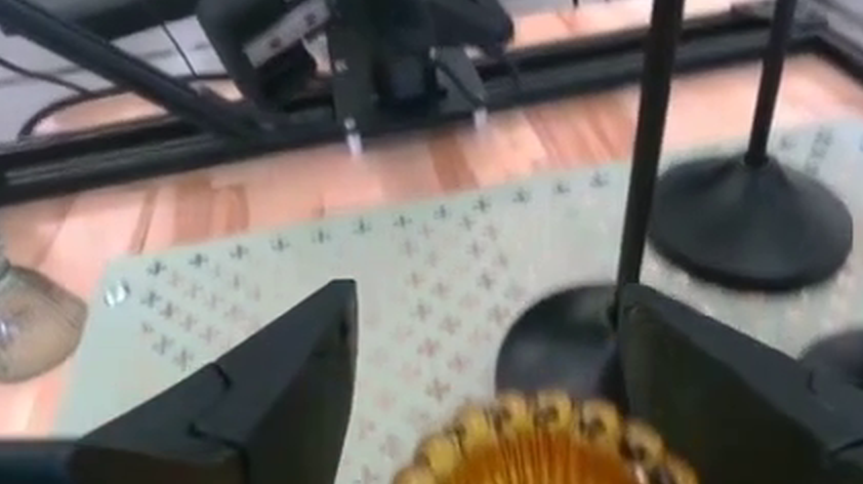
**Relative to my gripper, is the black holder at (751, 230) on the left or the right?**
right

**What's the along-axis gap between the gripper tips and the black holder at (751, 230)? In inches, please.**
4.0

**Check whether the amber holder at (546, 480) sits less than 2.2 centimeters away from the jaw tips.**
no

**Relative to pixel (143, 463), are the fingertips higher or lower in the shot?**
higher

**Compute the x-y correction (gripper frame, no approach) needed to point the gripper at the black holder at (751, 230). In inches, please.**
3.7 right, 1.2 down

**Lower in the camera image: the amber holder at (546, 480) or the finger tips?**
the amber holder at (546, 480)

